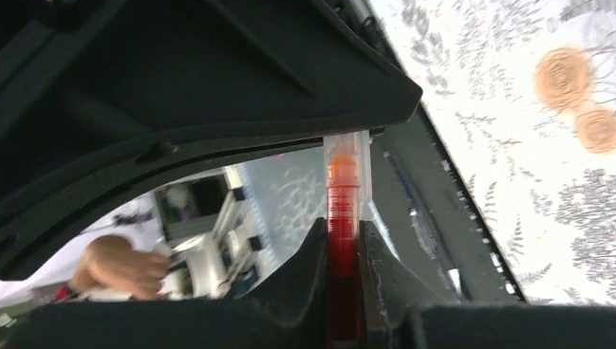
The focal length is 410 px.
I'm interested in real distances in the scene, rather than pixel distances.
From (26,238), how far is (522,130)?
291mm

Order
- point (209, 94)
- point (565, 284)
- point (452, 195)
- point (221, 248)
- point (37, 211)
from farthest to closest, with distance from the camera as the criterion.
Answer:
point (221, 248), point (452, 195), point (565, 284), point (209, 94), point (37, 211)

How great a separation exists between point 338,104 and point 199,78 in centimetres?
3.8

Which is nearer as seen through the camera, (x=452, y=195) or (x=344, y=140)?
(x=344, y=140)

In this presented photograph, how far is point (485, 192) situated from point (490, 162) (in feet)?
0.08

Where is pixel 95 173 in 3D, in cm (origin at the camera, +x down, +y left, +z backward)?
(0.0, 4.1, -8.5)

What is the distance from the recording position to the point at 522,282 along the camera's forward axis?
0.30 meters

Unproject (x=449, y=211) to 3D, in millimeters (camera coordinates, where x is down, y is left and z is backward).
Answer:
(33, -127, -358)

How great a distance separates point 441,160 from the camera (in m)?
0.36

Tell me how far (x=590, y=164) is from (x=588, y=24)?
87mm

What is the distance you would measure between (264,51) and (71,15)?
0.04m

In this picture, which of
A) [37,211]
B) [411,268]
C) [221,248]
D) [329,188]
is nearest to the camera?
[37,211]

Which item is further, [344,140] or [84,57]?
[344,140]

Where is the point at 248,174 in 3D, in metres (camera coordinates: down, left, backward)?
(-0.001, 0.111, -0.798)

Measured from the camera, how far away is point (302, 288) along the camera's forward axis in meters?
0.08

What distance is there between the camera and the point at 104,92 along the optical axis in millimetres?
96

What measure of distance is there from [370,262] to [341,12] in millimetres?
387

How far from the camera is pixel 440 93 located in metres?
0.34

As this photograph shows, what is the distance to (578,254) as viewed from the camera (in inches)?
10.28

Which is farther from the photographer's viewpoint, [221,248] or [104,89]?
[221,248]

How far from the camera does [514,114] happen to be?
286mm

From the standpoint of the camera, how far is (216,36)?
0.11 meters

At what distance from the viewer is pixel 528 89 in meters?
0.27
